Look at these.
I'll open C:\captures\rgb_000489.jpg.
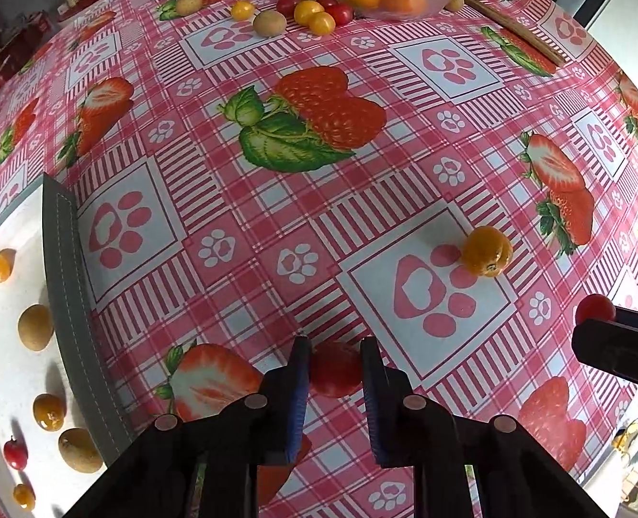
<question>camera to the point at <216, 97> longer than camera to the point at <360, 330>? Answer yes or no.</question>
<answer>yes</answer>
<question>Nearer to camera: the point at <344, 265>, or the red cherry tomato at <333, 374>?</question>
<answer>red cherry tomato at <333, 374></answer>
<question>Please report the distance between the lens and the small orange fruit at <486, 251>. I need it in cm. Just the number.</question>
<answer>12.0</answer>
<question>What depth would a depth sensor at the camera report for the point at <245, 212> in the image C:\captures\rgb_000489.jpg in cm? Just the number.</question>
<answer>14.3</answer>
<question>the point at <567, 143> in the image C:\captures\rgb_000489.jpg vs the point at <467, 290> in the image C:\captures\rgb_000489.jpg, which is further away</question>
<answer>point at <567, 143> in the image C:\captures\rgb_000489.jpg</answer>
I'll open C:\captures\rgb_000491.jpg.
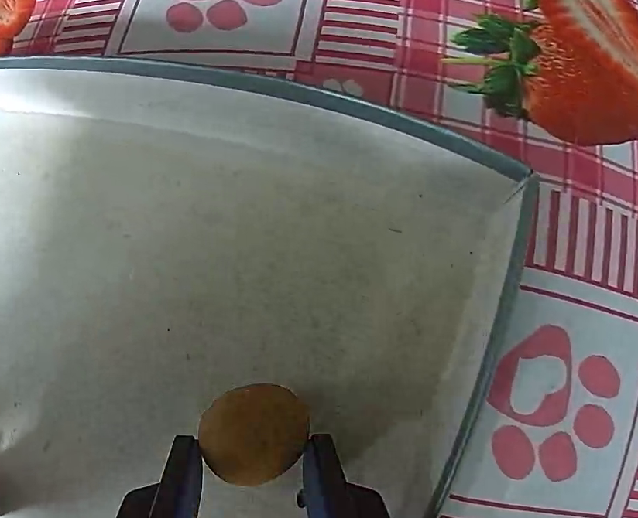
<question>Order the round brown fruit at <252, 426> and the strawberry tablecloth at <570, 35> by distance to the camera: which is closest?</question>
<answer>round brown fruit</answer>
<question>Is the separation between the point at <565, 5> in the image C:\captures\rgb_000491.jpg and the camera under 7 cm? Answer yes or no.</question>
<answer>no</answer>
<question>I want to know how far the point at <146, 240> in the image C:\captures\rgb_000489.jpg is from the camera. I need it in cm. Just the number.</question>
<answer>14.0</answer>
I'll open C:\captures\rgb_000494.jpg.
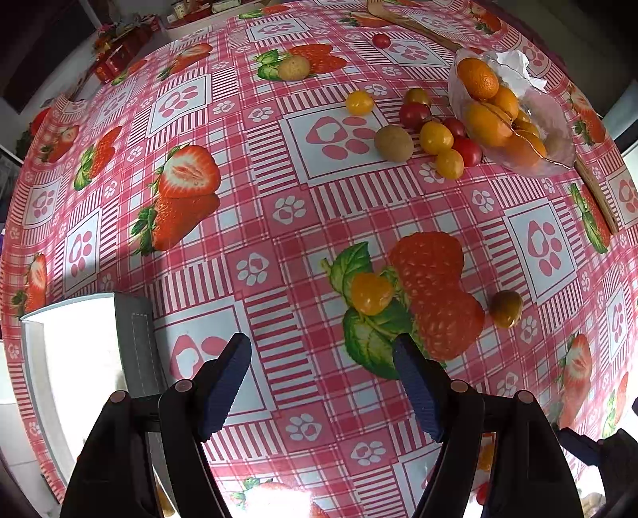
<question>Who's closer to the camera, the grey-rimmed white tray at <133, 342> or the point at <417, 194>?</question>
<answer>grey-rimmed white tray at <133, 342></answer>
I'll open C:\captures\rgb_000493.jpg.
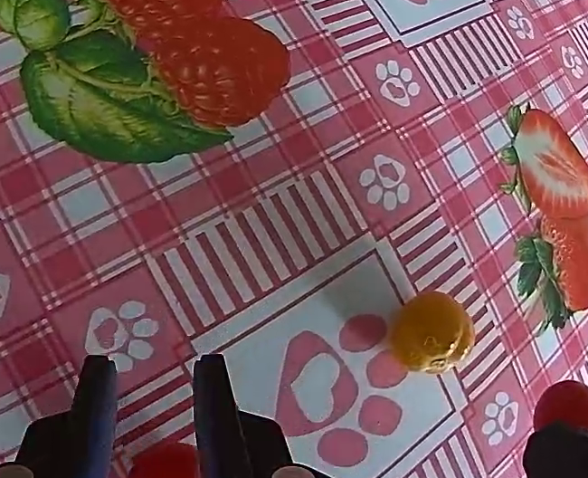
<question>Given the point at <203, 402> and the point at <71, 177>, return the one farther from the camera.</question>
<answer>point at <71, 177></answer>
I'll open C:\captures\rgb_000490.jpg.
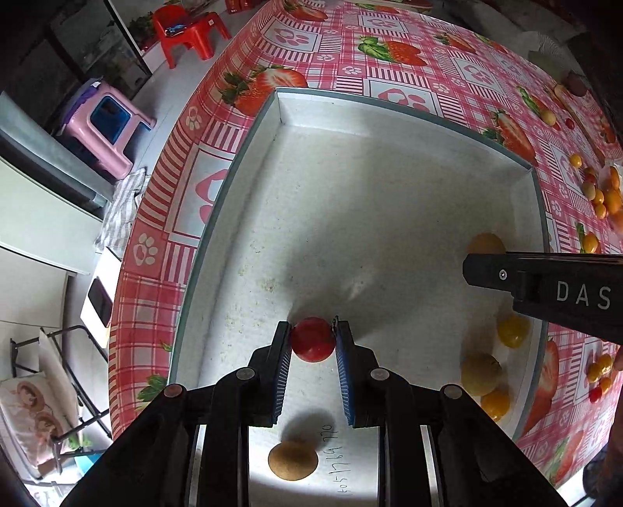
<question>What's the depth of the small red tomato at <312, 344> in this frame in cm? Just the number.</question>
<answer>10.9</answer>
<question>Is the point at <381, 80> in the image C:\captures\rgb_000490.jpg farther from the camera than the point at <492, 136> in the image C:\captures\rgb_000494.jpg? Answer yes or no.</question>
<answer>yes</answer>
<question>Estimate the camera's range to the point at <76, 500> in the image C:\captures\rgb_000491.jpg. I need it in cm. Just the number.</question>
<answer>12.4</answer>
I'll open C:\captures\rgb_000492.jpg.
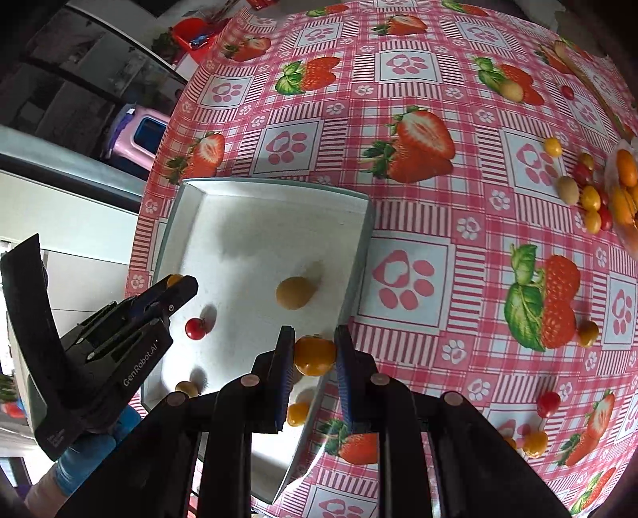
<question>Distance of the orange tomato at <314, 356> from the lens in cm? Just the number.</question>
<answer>11.4</answer>
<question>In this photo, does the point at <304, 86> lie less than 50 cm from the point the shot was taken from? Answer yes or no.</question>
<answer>yes</answer>
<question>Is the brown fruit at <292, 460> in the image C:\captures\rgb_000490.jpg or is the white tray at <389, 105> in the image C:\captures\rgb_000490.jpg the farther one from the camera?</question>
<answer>white tray</answer>
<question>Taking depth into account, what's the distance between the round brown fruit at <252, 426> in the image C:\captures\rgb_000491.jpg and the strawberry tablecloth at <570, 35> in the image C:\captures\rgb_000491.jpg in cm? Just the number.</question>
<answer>16.3</answer>
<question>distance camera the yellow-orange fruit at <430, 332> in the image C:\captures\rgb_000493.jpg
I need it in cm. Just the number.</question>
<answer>15.9</answer>
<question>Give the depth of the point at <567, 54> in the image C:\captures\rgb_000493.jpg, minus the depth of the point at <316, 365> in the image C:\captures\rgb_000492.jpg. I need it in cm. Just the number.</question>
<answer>14.4</answer>
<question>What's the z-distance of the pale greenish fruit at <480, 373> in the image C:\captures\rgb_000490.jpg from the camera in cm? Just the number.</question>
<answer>10.1</answer>
